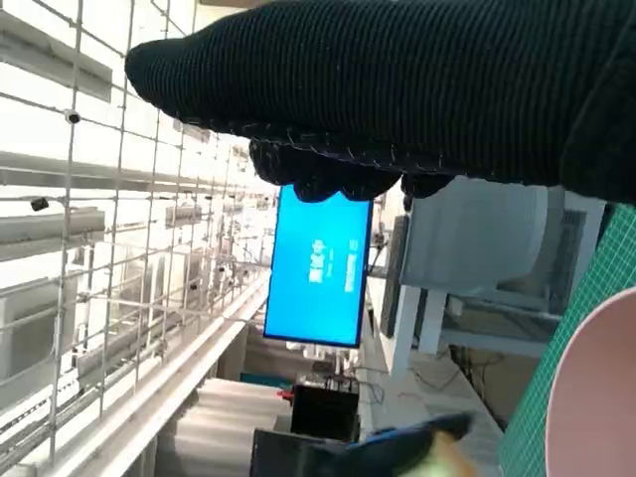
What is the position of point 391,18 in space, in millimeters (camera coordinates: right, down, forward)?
(11, -34, 61)

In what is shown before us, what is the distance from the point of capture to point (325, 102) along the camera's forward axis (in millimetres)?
67

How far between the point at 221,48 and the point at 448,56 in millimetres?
40

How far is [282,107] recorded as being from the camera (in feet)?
0.229

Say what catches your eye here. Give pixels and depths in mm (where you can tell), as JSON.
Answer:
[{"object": "glove", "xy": [397, 89], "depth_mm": 62}, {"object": "blue screen", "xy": [321, 268]}]

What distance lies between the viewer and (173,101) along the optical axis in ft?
0.256

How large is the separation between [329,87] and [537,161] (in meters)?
0.034

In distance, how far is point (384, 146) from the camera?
0.221 ft

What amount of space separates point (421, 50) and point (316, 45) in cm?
1.7

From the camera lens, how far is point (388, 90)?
6.2 cm

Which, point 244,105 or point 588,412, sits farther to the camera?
point 588,412

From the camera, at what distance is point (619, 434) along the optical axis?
23.3 cm

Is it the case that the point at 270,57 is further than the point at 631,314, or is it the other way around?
the point at 631,314

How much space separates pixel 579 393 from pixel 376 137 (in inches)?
9.99

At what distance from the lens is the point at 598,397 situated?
238 mm

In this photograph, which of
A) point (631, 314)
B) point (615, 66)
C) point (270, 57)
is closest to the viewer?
point (615, 66)

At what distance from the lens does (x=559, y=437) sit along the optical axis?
240mm

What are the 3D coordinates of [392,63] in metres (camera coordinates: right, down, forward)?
(0.012, -0.027, 0.061)
